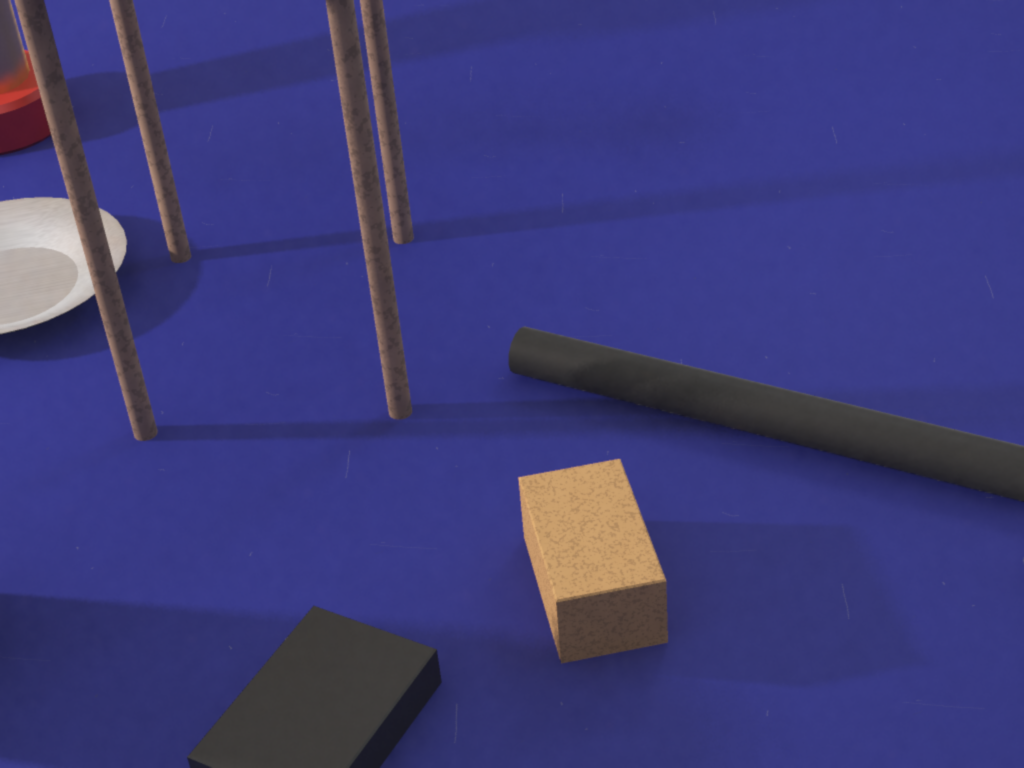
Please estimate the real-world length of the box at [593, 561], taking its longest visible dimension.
0.088 m.
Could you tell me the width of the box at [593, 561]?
0.053 m.
